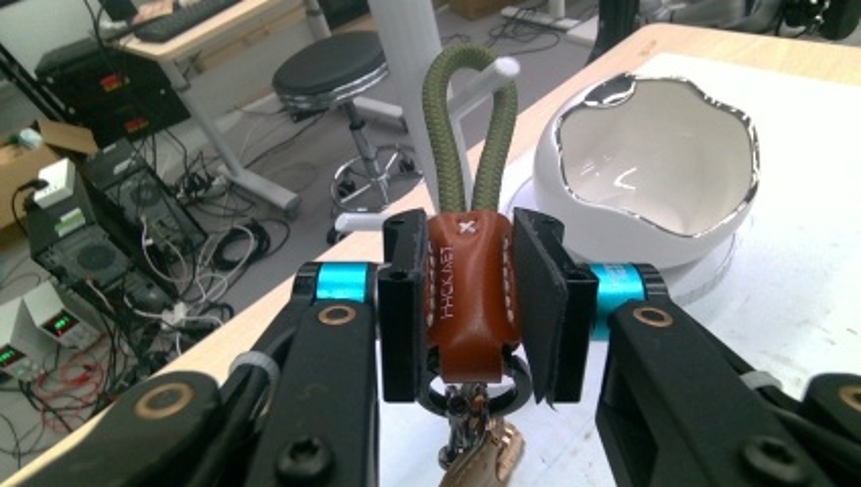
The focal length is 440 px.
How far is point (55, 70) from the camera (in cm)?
189.8
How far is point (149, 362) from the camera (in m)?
1.224
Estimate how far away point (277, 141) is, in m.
1.906
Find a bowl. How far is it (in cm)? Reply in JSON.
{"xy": [646, 167], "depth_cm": 31.9}
